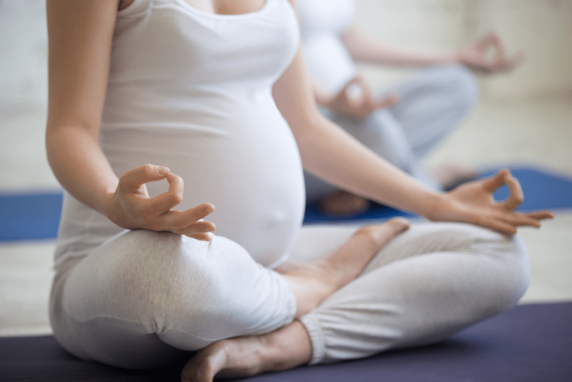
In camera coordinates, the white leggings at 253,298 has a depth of 110.2 centimetres.
